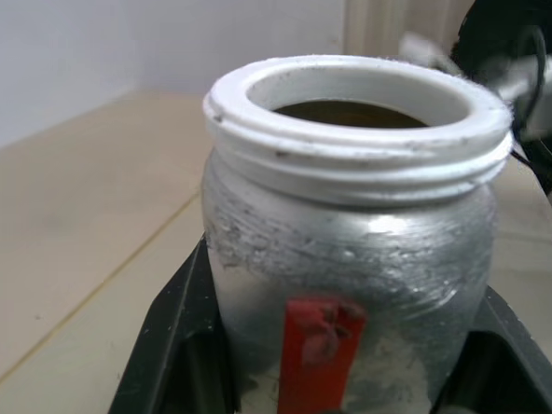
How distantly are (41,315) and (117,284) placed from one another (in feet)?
0.206

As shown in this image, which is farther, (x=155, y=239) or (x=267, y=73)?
(x=155, y=239)

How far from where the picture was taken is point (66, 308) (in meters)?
0.311

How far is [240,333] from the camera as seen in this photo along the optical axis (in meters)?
0.060

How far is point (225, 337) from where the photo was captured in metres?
0.063

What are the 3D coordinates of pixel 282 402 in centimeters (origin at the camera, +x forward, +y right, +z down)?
(6.2, 0.1, 3.3)

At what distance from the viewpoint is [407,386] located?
0.060m

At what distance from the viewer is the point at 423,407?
0.063m

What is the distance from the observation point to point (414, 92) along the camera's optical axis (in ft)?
0.209

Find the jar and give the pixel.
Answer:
(350, 252)

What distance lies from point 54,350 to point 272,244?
295 mm

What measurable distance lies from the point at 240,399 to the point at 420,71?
68 millimetres

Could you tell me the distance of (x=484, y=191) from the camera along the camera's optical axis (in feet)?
0.187

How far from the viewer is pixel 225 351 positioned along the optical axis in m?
0.063

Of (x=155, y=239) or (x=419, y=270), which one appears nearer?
(x=419, y=270)

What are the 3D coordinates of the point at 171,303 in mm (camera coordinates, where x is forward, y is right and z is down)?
(65, -18, 17)

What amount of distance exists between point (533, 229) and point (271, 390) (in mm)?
417
